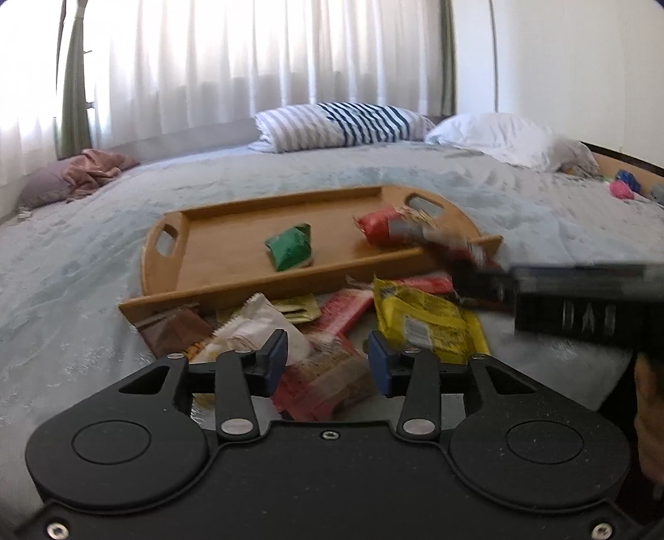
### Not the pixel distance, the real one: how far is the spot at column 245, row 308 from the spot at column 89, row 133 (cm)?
178.9 centimetres

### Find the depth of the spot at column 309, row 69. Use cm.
153.1 centimetres

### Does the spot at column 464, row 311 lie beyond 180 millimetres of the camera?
Yes

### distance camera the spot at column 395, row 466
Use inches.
1.9 inches

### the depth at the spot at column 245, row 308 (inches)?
7.4 inches

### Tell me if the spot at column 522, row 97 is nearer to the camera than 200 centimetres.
Yes

